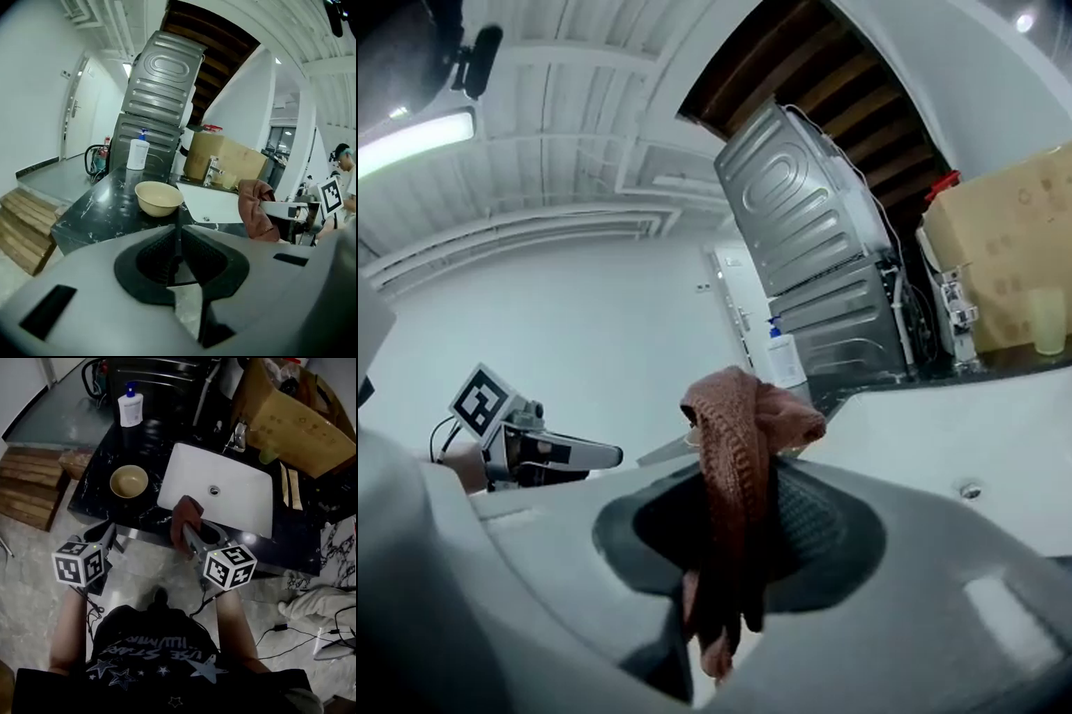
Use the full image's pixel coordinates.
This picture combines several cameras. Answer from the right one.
Prompt: What distance separates the cloth at pixel <736, 459> from the camera? In feet, please. Answer in JSON.
Response: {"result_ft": 0.3}

Prompt: Guess how far the spot at pixel <817, 284> is from the lens. In feet, please. Answer in JSON.
Response: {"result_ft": 2.4}

Prompt: Can you tell how far the spot at pixel <722, 288> is from the camera? In feet, please. Answer in JSON.
Response: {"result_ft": 8.6}

